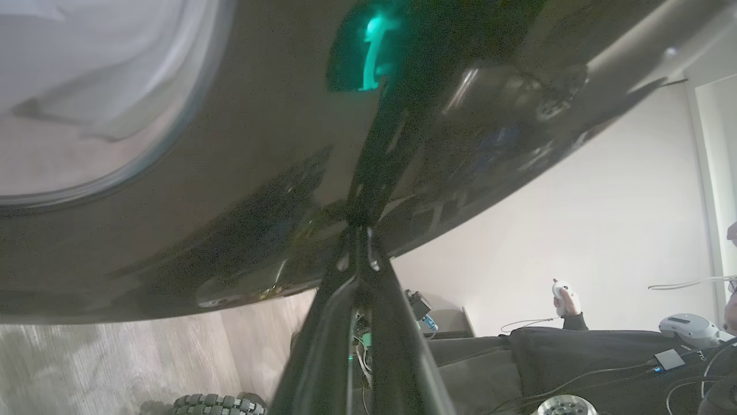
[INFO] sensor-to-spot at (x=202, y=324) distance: 0.640 meters
